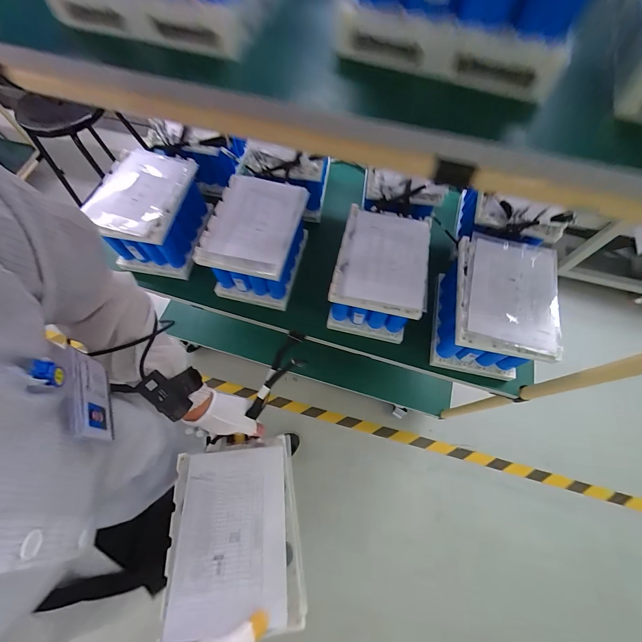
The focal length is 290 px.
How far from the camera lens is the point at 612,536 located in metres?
1.13

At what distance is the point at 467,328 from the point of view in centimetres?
52.8

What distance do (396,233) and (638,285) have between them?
5.050 feet

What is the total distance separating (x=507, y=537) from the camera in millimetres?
1179

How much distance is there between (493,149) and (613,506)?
1.67 metres

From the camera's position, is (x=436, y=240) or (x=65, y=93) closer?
(x=65, y=93)

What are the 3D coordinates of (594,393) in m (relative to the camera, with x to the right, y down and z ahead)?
(1.238, 0.326, 1.318)

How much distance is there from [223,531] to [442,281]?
0.69m

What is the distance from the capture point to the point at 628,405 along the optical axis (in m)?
1.25

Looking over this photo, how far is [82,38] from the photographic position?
266 mm

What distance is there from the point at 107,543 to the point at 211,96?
0.60 meters

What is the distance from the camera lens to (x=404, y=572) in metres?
1.16

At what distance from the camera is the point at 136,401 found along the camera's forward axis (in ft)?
1.67

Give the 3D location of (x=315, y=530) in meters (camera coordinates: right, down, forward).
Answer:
(-0.025, 0.890, 1.237)

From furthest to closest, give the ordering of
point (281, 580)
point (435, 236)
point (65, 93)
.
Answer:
point (435, 236) > point (281, 580) > point (65, 93)

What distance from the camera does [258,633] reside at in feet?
1.09

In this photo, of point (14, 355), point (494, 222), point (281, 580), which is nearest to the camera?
point (14, 355)

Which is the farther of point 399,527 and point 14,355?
point 399,527

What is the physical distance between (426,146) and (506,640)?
1528 millimetres

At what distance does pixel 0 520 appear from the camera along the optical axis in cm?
20.6

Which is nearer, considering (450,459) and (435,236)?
(435,236)

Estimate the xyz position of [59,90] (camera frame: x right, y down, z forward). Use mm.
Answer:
(-261, -230, 291)

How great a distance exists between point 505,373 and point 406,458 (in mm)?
739
